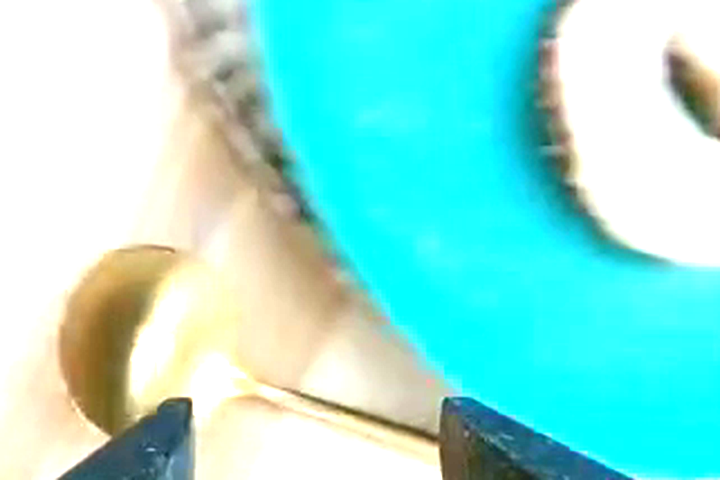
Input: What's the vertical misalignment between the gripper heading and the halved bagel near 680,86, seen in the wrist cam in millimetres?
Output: 44 mm up
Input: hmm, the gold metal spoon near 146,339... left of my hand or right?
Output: left
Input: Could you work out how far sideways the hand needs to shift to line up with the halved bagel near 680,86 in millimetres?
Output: 113 mm right
